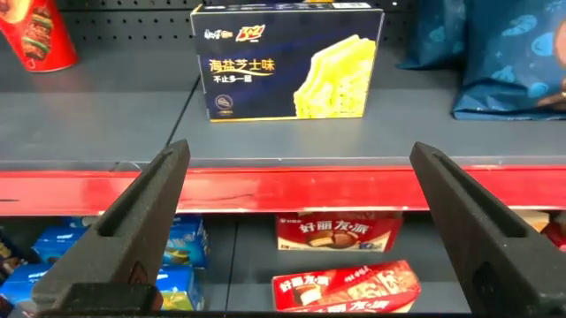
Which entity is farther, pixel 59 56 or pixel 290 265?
pixel 290 265

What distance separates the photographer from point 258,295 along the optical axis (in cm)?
56.6

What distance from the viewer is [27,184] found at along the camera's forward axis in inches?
10.24

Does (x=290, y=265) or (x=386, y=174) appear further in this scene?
(x=290, y=265)

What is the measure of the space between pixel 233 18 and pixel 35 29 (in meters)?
0.297

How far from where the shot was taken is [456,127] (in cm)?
30.8

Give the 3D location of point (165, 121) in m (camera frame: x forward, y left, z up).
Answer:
(0.337, 0.135, 0.043)

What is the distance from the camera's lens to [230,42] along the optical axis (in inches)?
11.13

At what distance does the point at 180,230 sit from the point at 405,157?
1.451 ft

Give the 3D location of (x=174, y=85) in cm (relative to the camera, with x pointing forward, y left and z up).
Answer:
(40.2, 14.9, 10.1)

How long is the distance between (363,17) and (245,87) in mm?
136

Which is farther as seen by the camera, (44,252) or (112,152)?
(44,252)

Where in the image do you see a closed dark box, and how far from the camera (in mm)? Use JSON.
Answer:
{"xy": [285, 61], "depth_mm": 299}

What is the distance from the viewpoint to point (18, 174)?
0.262 metres

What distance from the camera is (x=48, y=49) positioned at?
39.4 cm

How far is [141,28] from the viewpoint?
46.9 centimetres

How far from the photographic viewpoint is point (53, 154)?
0.935ft
